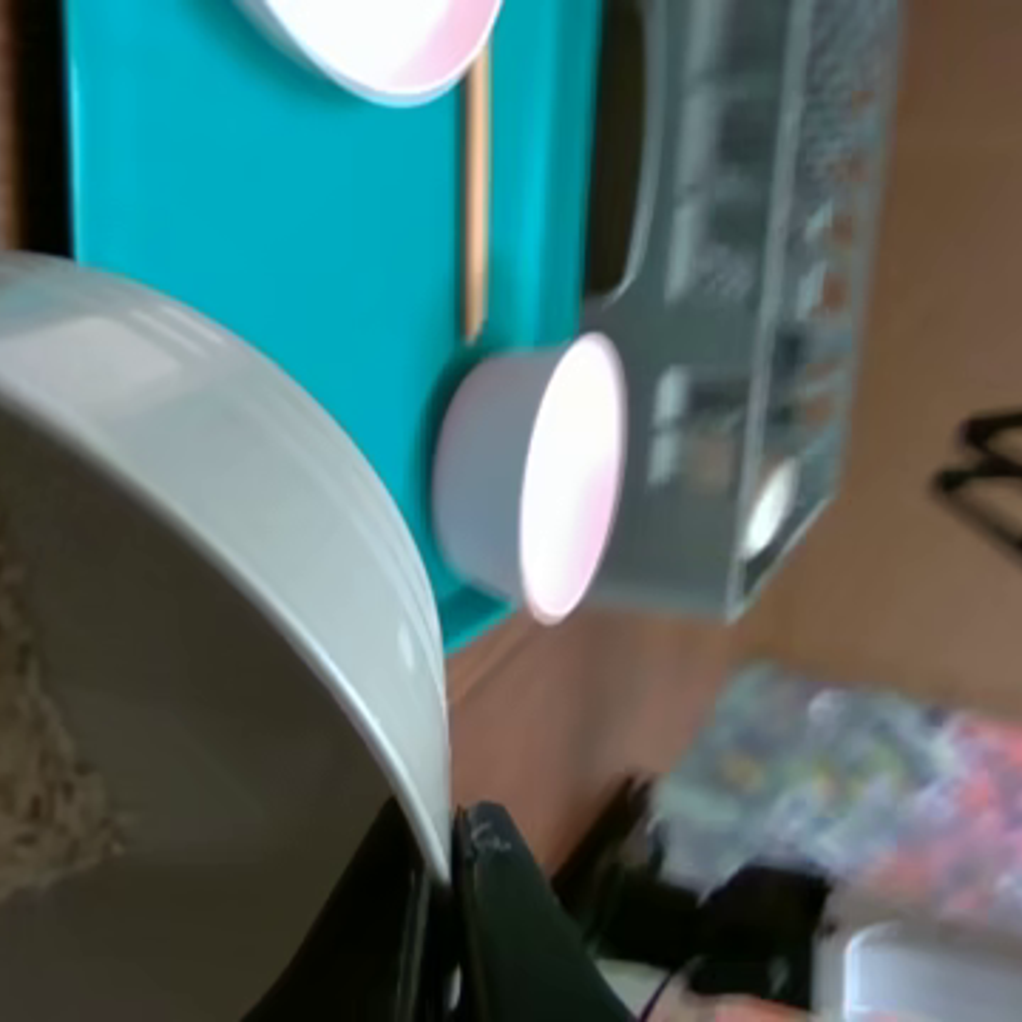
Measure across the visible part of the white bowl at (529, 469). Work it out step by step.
Physical span ≈ 10.4 cm
Edge pixels: (528, 353), (528, 611)
Apparent span = 611 - 353 = 258 px
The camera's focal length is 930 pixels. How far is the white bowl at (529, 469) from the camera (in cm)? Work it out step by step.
Depth = focal length · physical span / apparent span = 930 · 10.4 / 258 = 37.5 cm
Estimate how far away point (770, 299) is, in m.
0.46
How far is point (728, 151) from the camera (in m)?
0.46
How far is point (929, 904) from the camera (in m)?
1.11
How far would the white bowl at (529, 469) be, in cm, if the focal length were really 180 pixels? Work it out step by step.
Depth = focal length · physical span / apparent span = 180 · 10.4 / 258 = 7.3 cm
